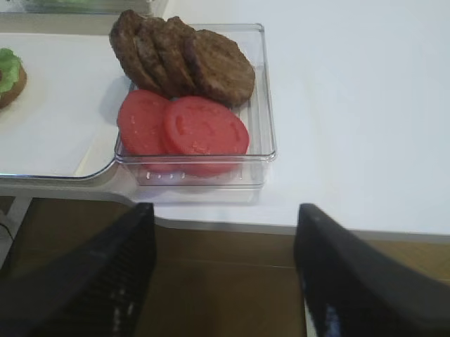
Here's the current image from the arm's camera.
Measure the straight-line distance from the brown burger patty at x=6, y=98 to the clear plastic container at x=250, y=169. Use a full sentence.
The estimated distance from the clear plastic container at x=250, y=169 to the brown burger patty at x=6, y=98 is 27.5 centimetres.
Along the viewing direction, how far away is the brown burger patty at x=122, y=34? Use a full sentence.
The brown burger patty at x=122, y=34 sits 32.1 centimetres from the camera.
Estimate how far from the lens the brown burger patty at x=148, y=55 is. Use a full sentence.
The brown burger patty at x=148, y=55 appears at a camera distance of 32.3 centimetres.
